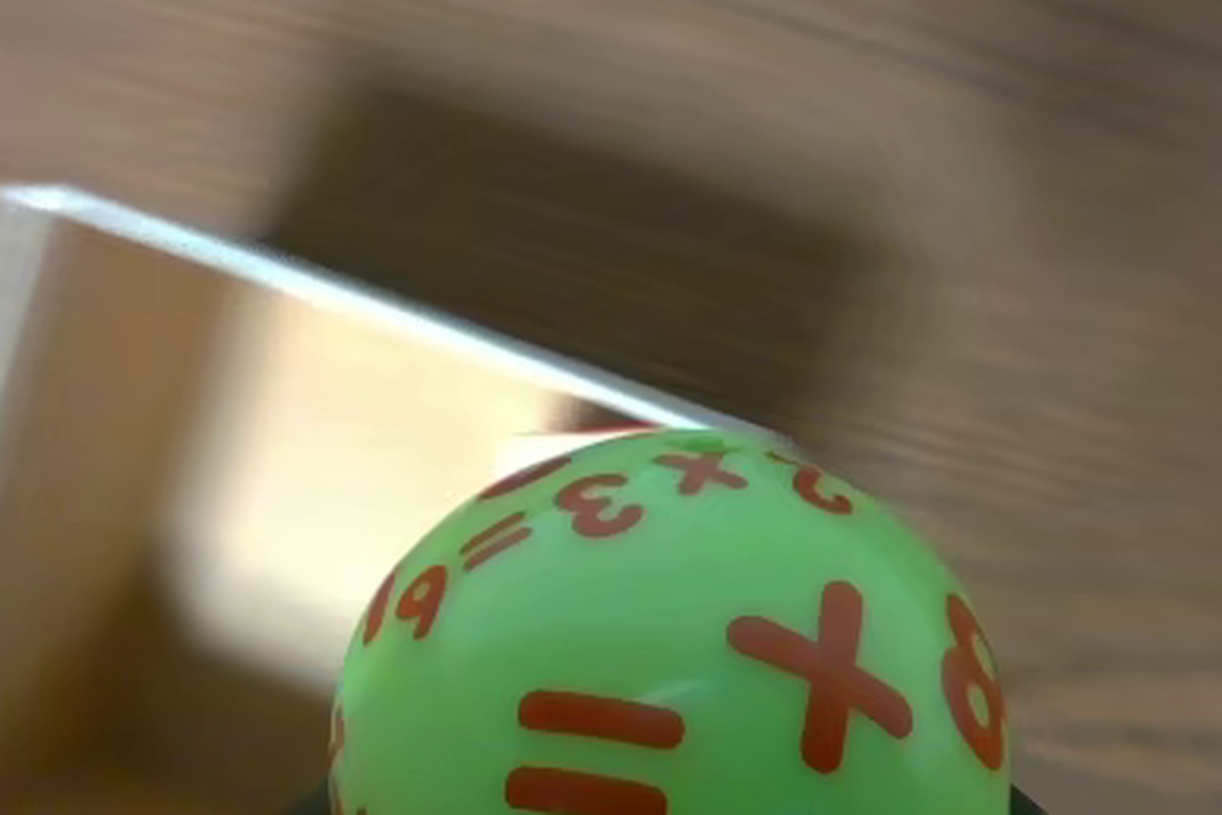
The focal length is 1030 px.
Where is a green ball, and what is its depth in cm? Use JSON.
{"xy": [667, 772], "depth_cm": 6.7}
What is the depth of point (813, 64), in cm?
31.0
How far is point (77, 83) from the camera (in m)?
0.33
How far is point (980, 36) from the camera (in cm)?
30.5
